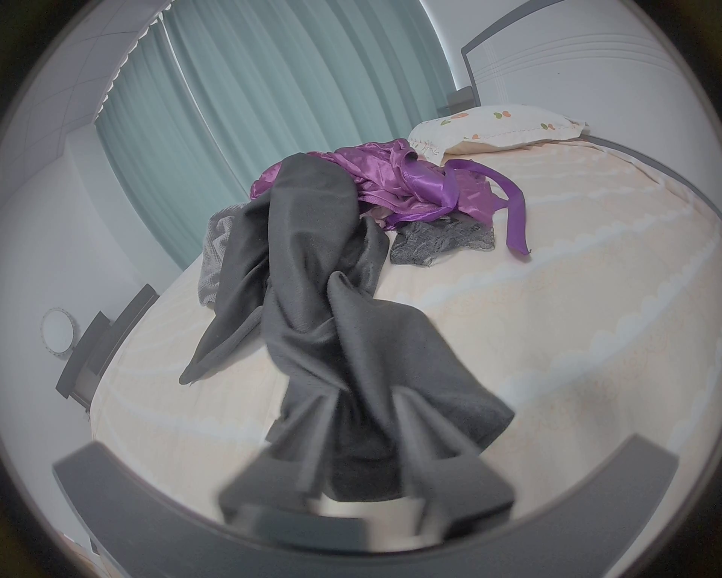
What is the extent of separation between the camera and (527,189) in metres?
0.18

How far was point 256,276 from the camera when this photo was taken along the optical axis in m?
0.21

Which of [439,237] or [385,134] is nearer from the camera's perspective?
[439,237]

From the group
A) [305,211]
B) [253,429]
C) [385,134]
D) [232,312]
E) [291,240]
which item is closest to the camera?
[253,429]

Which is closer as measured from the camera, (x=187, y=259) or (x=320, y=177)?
(x=320, y=177)

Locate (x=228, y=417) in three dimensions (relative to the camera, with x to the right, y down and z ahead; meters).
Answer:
(-0.102, 0.100, 0.116)

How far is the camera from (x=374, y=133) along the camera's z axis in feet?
3.48

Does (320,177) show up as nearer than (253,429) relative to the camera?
No

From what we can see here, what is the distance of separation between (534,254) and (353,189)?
0.620 feet

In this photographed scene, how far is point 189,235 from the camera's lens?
1.64 meters

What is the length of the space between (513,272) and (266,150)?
162.1cm

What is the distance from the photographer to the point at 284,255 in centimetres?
14.2

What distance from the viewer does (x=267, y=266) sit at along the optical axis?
21.8 cm

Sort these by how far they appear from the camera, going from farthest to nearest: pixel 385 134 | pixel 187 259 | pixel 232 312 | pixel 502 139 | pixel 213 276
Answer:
pixel 187 259 → pixel 385 134 → pixel 502 139 → pixel 213 276 → pixel 232 312

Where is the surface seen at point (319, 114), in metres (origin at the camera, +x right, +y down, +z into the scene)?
(-0.266, -1.127, 0.981)

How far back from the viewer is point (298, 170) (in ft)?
0.69

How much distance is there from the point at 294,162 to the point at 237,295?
0.591ft

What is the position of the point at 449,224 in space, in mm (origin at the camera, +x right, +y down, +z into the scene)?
(83, -60, 167)

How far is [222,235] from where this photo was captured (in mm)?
236

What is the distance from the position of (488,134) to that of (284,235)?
511mm

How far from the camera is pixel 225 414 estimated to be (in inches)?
4.68

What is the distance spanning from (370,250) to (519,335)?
12.8 centimetres

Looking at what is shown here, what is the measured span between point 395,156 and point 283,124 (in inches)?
53.86
